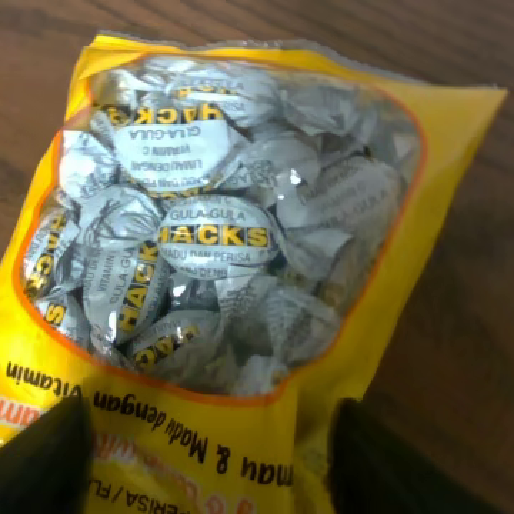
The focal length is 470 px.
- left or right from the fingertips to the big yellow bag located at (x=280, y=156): right
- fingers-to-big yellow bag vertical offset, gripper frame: up: 2 inches
